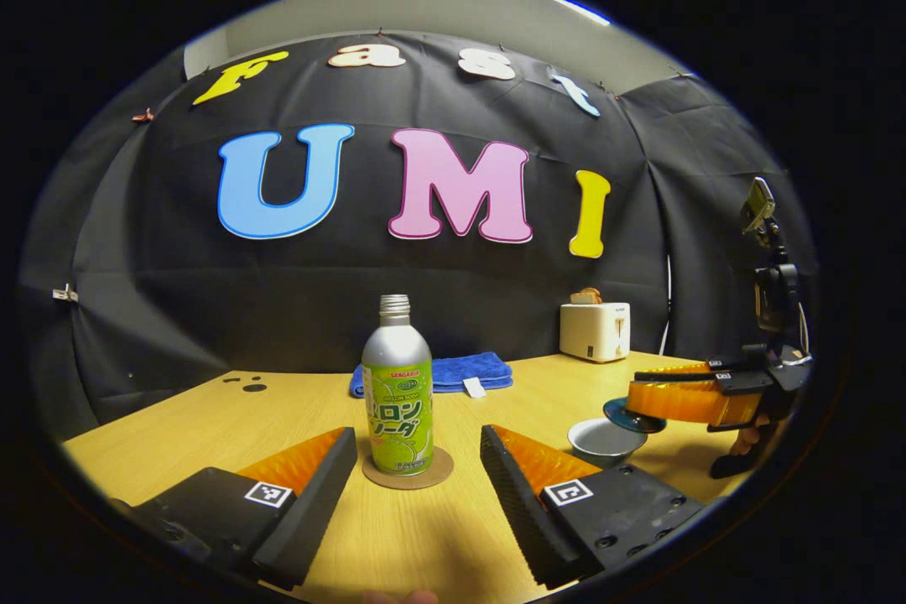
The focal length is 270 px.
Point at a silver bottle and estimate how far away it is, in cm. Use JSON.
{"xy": [398, 394], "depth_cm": 20.4}
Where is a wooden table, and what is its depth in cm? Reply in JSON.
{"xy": [274, 420], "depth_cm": 33.0}
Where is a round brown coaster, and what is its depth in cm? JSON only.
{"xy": [439, 466], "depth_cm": 22.8}
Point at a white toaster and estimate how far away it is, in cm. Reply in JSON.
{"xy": [594, 332], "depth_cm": 58.6}
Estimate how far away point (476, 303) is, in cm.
62.3
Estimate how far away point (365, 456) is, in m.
0.252
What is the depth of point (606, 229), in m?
0.627
